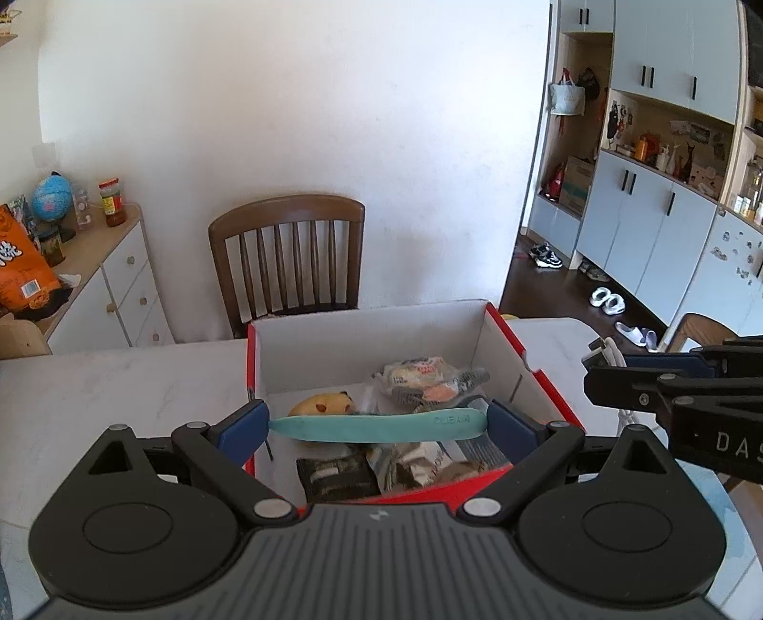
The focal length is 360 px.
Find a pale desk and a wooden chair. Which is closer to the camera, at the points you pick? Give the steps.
Pale desk: at (119, 381), depth ≈ 39.9 cm
Wooden chair: at (285, 252), depth ≈ 104.1 cm
Compare the depths: 39.9 < 104.1
Answer: pale desk
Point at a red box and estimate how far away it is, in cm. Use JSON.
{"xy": [548, 381], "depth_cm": 31.2}
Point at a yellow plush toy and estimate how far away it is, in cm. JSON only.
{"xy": [322, 406], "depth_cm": 34.8}
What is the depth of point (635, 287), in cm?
184.3
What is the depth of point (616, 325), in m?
1.836
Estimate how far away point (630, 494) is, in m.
0.052
